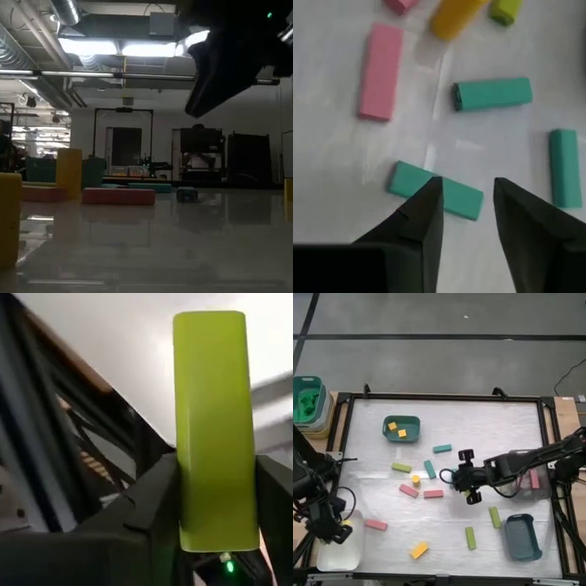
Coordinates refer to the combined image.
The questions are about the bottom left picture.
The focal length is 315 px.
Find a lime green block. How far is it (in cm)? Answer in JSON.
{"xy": [214, 421], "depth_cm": 9.6}
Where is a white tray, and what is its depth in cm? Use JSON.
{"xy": [281, 315], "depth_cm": 23.3}
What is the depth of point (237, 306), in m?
0.23
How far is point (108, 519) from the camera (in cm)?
6.2
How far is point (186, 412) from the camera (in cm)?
9.6
